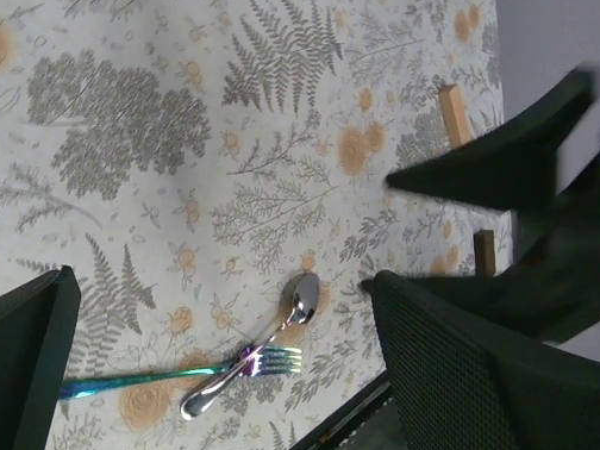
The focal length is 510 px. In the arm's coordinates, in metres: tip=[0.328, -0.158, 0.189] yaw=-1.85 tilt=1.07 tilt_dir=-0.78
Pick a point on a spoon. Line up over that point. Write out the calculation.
Spoon: pixel (195, 402)
Spot straight below the gripper: (10, 244)
Offset right in the picture ≈ 0.131 m
Offset up in the picture ≈ -0.119 m
Picture right, in the arm's axes = (cos(yaw), sin(yaw)) = (cos(-1.85), sin(-1.85)) = (-0.276, -0.961)
Picture up, in the arm's axes = (-sin(yaw), cos(yaw)) = (0.961, -0.276)
Move = offset right · picture right + offset up · picture up = 0.131 · (-0.276, -0.961) + (-0.119) · (0.961, -0.276) = (-0.151, -0.093) m
New position = tip + move = (0.328, -0.158) + (-0.151, -0.093) = (0.177, -0.251) m
Length of the move = √((-0.151)² + (-0.093)²) = 0.177 m
Lined up before the move (within 0.02 m)? 0.177 ≥ 0.02, so no
